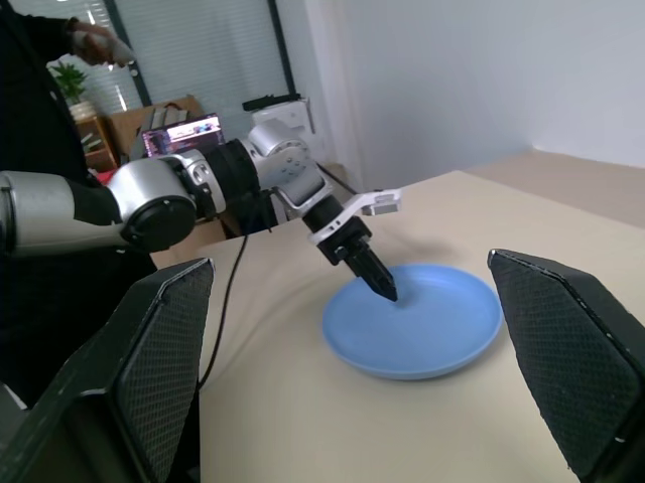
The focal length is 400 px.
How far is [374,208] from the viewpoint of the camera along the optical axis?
45.9 centimetres

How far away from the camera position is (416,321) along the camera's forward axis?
422 millimetres

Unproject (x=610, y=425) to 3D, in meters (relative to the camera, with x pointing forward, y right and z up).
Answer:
(0.062, 0.046, -0.029)

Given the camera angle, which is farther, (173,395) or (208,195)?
(208,195)

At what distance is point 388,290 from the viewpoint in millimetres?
448

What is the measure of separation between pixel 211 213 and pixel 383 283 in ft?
0.66

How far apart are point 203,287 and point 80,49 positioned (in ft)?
2.86

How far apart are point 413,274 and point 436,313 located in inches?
2.73

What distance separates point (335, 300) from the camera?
1.510ft

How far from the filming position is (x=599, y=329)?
0.06m

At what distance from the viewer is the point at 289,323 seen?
0.48 metres

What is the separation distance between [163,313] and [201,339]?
0.02m

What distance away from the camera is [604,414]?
2.48 inches

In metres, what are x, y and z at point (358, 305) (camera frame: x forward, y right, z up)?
(0.460, 0.048, -0.076)

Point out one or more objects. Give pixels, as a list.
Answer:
- person (31, 100)

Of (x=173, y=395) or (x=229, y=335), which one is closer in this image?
(x=173, y=395)

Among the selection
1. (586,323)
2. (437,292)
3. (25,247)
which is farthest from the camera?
(437,292)

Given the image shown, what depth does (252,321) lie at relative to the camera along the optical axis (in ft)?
1.64
